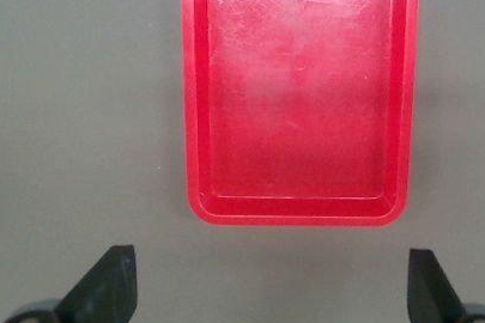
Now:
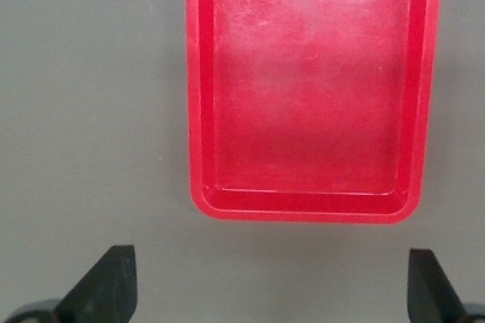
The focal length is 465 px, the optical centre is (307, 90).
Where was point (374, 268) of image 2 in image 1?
[366, 271]
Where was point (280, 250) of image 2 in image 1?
[275, 255]
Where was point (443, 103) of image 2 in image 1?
[427, 109]
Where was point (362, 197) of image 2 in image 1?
[352, 202]
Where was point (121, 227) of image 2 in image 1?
[121, 236]
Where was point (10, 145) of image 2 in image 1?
[15, 157]
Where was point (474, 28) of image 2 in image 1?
[453, 38]
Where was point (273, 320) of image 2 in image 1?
out of view
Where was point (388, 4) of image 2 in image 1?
[371, 17]
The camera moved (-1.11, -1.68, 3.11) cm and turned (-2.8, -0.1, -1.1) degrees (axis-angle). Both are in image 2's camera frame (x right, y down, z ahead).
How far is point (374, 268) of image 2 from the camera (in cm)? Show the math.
Match in image 1: (366, 271)
Lens distortion: small
Without the rotation = (366, 271) rotated by (2.8, 0.1, 1.1) degrees = (363, 246)
Shift in y = 246 − 268 = -22 px
Pixels from centre = 246 − 90 = 156 px
Depth = (focal length × move down − pixels from centre × move ahead) ÷ shift = (465 × (-1.68) − 156 × 3.11) ÷ (-22) = (-781.2 − 485.16) ÷ (-22) = -1266.36 ÷ (-22) = 57.6 cm
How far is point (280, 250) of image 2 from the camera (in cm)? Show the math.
Match in image 1: (275, 255)
Lens distortion: small
Without the rotation = (275, 255) rotated by (2.8, 0.1, 1.1) degrees = (273, 229)
Shift in y = 229 − 250 = -21 px
Pixels from centre = 229 − 90 = 139 px
Depth = (focal length × move down − pixels from centre × move ahead) ÷ shift = (465 × (-1.68) − 139 × 3.11) ÷ (-21) = (-781.2 − 432.29) ÷ (-21) = -1213.49 ÷ (-21) = 57.8 cm
